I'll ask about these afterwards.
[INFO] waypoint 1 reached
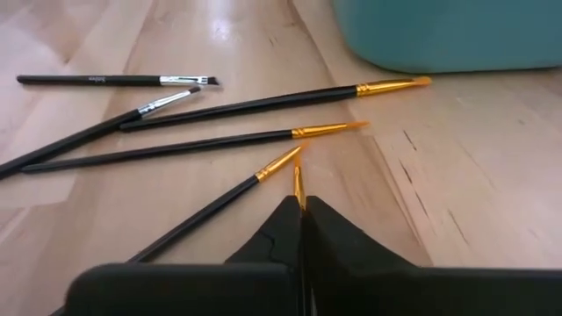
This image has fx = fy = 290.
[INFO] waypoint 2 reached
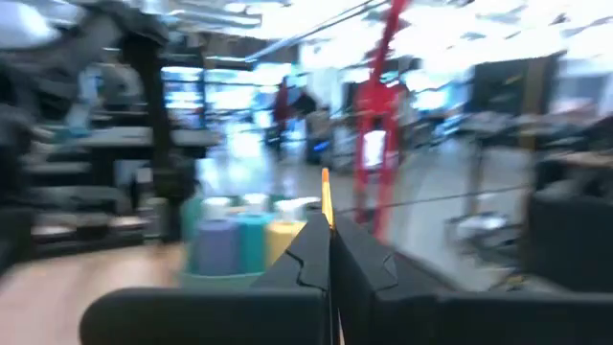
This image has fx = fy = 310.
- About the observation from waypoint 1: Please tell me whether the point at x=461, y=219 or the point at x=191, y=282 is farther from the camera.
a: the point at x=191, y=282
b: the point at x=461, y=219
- b
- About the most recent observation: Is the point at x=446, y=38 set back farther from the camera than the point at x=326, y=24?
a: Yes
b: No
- b
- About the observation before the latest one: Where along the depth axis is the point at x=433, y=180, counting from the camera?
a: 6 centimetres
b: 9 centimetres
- b
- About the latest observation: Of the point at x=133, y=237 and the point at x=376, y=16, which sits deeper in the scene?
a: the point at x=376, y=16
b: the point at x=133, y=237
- a
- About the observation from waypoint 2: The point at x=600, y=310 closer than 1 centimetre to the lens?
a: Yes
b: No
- b
